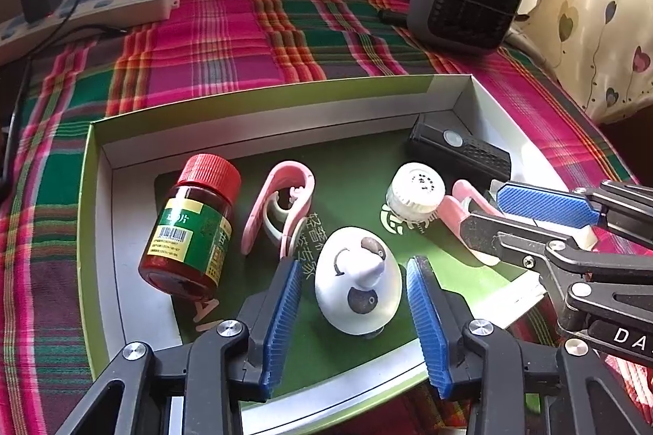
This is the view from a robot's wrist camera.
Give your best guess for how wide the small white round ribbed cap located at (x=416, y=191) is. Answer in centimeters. 2.6 cm, roughly.
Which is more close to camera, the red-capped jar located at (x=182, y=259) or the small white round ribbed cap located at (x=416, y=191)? Going with the red-capped jar.
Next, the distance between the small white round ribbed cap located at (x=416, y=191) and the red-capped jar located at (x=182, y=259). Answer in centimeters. They're about 10.8 cm apart.
